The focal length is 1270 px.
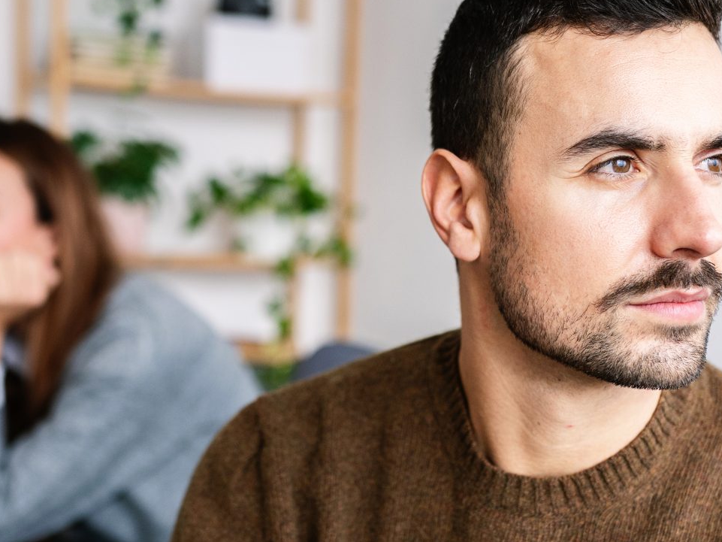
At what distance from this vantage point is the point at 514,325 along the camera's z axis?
0.99m

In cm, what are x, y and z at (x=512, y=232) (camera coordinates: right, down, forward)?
(12, -3, 98)

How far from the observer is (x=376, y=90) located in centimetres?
341

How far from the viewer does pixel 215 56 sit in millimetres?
3222

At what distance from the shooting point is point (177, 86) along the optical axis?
3150mm

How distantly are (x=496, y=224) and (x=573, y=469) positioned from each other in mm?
211

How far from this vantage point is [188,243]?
135 inches

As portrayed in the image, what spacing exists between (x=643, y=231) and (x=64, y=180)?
136 cm

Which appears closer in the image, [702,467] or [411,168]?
[702,467]

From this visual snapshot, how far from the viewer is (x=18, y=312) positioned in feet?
6.65

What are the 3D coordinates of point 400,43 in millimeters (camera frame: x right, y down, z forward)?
(101, -577, 3282)

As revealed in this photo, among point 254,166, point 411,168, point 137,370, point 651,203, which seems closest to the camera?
point 651,203

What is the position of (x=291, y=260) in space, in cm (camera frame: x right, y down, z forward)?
(-18, -3, 327)

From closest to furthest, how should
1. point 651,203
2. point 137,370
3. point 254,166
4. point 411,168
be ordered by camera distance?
point 651,203, point 137,370, point 411,168, point 254,166

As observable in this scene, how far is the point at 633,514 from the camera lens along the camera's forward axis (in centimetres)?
99

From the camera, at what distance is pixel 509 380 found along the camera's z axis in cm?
105

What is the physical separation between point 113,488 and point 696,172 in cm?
125

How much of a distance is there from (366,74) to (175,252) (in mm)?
701

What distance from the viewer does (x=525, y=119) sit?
96 cm

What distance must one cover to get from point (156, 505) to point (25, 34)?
155cm

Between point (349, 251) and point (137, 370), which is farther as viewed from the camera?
point (349, 251)

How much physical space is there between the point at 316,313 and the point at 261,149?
0.48 meters

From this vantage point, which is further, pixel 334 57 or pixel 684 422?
pixel 334 57
